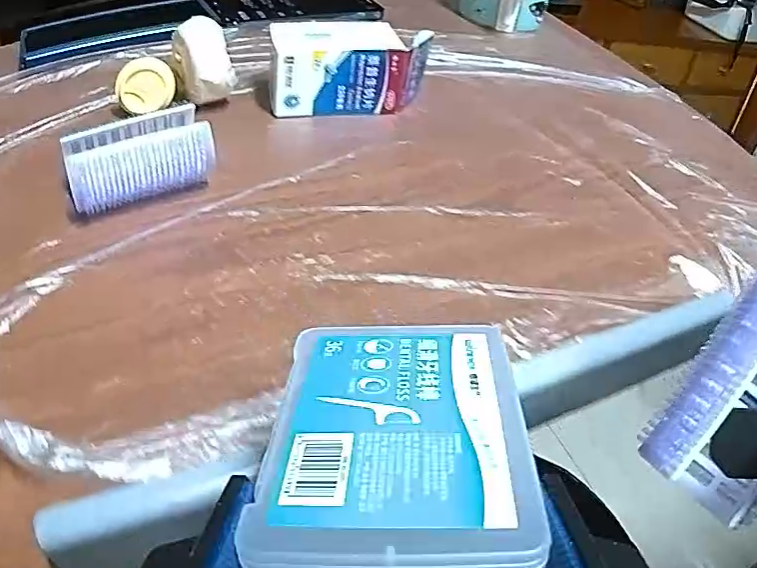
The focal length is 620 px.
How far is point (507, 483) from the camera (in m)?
0.11
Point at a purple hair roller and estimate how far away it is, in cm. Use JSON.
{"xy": [139, 163], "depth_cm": 25.8}
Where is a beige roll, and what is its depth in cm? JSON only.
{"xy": [204, 58], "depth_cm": 31.2}
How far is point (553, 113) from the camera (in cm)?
39.8
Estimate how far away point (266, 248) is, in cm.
26.8
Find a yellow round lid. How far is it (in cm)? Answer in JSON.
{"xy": [146, 85], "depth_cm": 31.9}
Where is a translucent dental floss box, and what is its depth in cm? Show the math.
Pixel: (398, 465)
Opposite edges: (256, 482), (536, 482)
Apparent size = 536 − 256 = 280 px
Physical size ≈ 5.1 cm
Distance = focal length × physical size / apparent size = 620 × 5.1 / 280 = 11.3 cm
